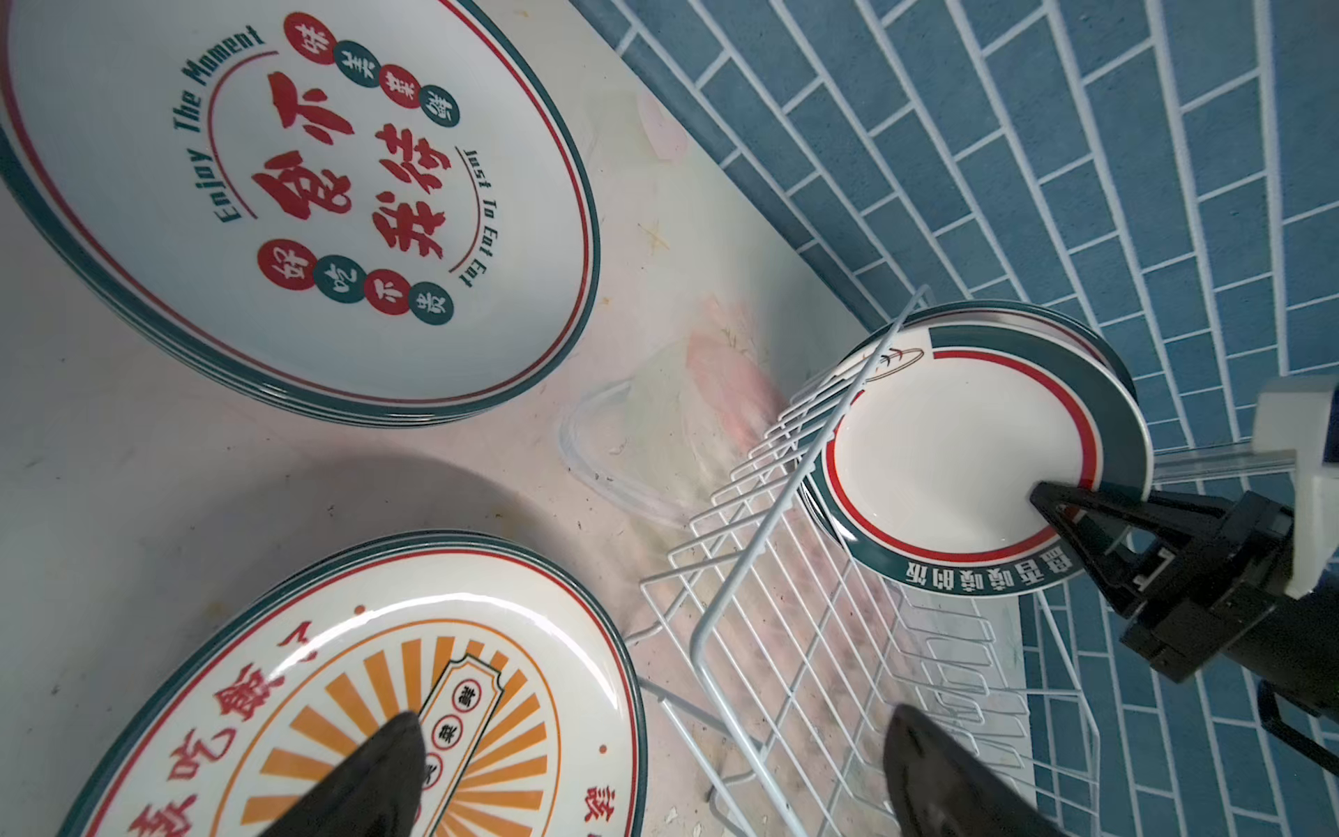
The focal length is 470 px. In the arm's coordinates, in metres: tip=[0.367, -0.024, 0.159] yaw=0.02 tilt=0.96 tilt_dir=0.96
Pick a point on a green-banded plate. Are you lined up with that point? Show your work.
Green-banded plate: pixel (942, 464)
Spot straight below the gripper: (449, 665)
Gap right in the picture ≈ 0.306 m
Gap up in the picture ≈ 0.104 m
Picture right, in the arm's axes = (cos(yaw), sin(yaw)) = (cos(0.02), sin(0.02)) = (1.000, 0.020)
Picture up, in the arm's axes = (-sin(yaw), cos(yaw)) = (-0.020, 1.000)
Move = gap right · picture right + gap up · picture up = 0.306 · (1.000, 0.020) + 0.104 · (-0.020, 1.000) = (0.304, 0.110) m
Goal = tip + move = (0.367, -0.024) + (0.304, 0.110) = (0.671, 0.086) m
Distance to move = √(0.304² + 0.110²) = 0.323 m
Lined up (within 0.02 m)? 0.323 ≥ 0.02, so no
